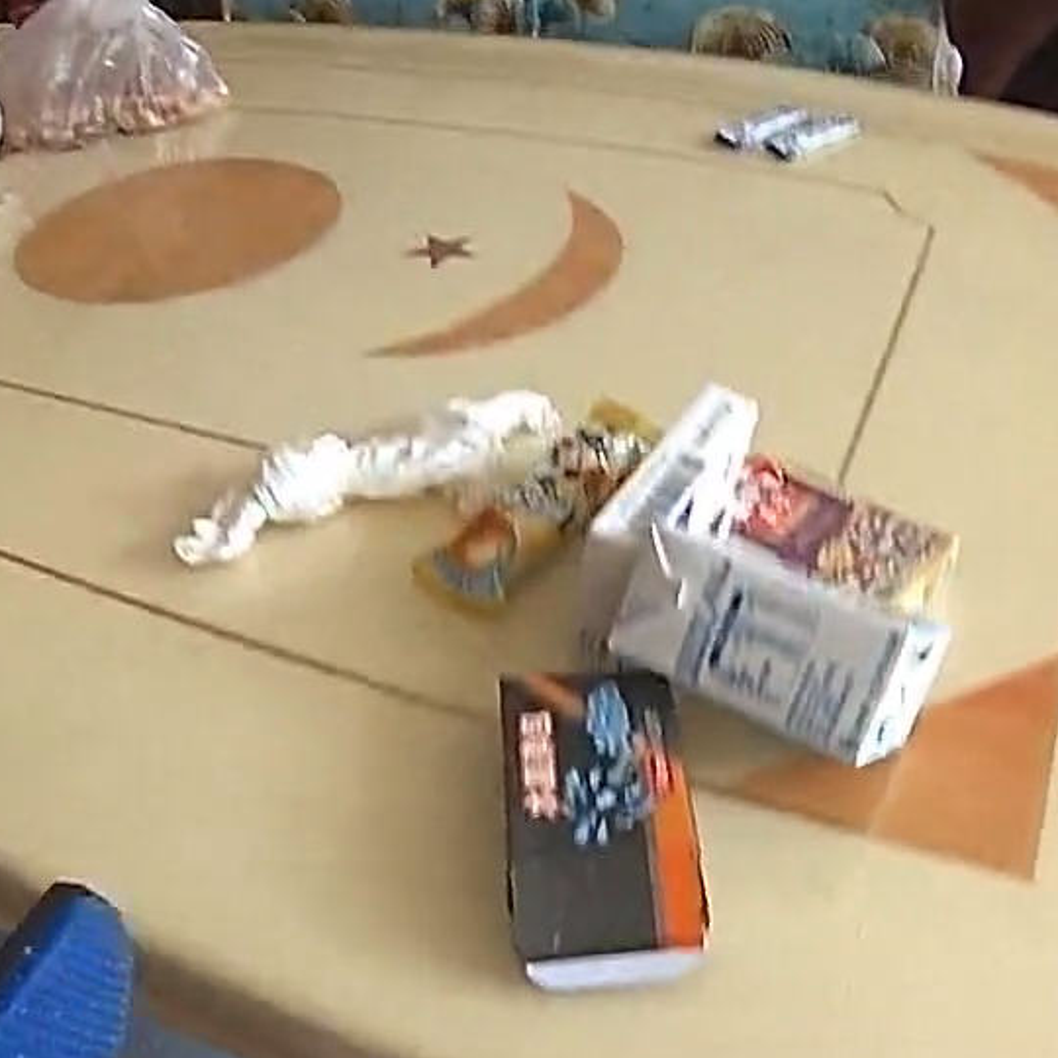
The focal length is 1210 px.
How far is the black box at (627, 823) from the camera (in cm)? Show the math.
Actual size ≈ 5.1 cm
Endpoints: (506, 835), (693, 818)
Size in the image = √((693 - 506)² + (835 - 818)²) = 188 px
Depth = focal length × actual size / size in the image = 1210 × 5.1 / 188 = 32.8 cm
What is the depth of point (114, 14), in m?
0.773
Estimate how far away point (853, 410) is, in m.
0.520
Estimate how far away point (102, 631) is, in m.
0.418
